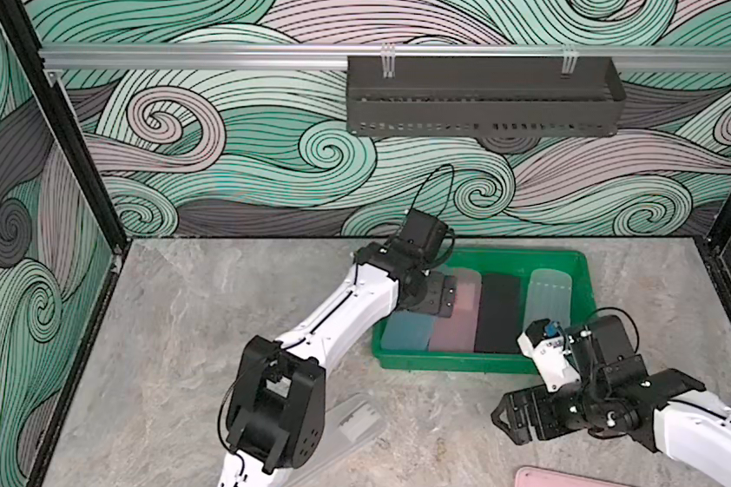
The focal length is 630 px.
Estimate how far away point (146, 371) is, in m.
1.046
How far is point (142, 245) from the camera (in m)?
1.233
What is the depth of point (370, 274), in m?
0.776
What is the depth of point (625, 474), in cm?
92.9
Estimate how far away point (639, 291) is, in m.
1.164
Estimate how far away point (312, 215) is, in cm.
122.7
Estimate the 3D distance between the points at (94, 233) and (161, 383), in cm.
36.5
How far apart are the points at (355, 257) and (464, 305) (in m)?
0.358
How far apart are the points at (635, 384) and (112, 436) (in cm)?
75.8
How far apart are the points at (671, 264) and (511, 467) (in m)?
0.546
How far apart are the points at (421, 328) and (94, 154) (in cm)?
66.3
